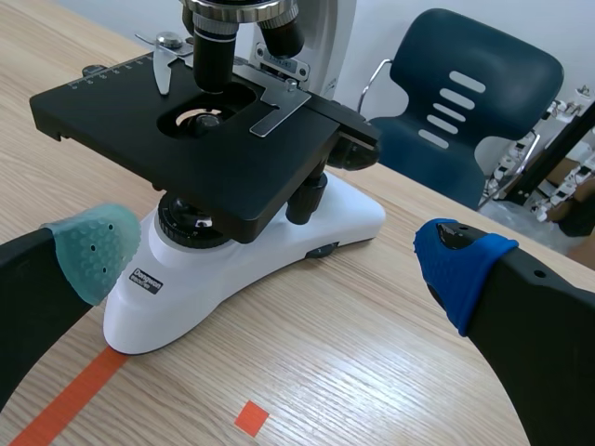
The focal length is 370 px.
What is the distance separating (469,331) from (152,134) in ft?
0.564

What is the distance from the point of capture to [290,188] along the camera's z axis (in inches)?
7.76

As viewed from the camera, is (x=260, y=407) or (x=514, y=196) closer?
(x=260, y=407)

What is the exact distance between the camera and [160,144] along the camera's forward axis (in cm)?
18.6

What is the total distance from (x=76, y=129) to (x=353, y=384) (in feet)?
0.906

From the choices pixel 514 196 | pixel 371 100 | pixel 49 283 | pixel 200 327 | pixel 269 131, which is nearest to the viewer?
pixel 49 283

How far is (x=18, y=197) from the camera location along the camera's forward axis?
0.352 meters

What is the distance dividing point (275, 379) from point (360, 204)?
0.196m

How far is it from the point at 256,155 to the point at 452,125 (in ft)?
3.801

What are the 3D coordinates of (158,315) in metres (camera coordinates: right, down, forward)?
(-0.105, 0.069, 0.262)

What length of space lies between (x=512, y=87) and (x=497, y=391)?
0.957 m

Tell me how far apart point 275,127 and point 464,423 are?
29.3 cm

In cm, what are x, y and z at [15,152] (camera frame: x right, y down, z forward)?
(-31.2, -7.4, 38.9)

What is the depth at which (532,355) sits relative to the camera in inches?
2.93

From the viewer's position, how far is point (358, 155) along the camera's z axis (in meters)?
0.317

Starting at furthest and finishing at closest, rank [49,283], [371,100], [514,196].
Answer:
[514,196] > [371,100] > [49,283]

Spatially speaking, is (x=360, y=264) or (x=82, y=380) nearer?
(x=82, y=380)

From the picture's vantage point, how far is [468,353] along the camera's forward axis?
360 mm

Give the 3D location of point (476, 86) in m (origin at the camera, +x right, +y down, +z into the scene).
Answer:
(0.516, -0.400, 1.074)

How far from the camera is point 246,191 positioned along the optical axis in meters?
0.178

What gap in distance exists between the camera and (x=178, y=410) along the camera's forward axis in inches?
10.42

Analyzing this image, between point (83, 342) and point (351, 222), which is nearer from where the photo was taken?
point (83, 342)

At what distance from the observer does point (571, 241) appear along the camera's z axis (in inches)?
68.16
